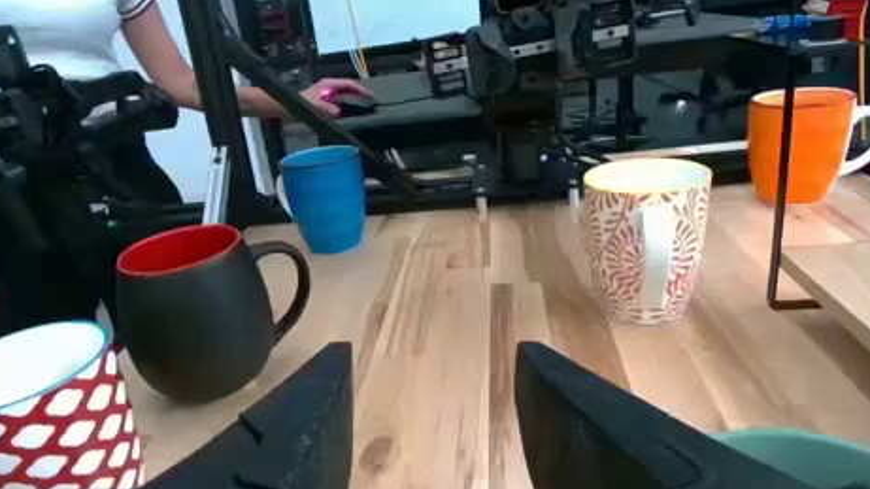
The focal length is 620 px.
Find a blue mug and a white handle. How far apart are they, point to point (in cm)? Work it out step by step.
Blue mug: pixel (321, 184), depth ≈ 64.8 cm
White handle: pixel (867, 110), depth ≈ 57.7 cm
Gap in the image plane ≈ 52.8 cm
Depth gap = 64.8 - 57.7 = 7.1 cm
Distance = √(gap in the image plane² + depth gap²) = √(52.8² + 7.1²) = 53.3 cm
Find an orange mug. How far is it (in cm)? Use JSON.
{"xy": [829, 112], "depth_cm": 56.2}
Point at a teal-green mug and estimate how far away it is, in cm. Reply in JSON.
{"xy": [833, 465], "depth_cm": 19.1}
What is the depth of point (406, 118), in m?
1.068
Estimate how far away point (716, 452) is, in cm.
6.7
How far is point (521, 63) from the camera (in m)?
0.540
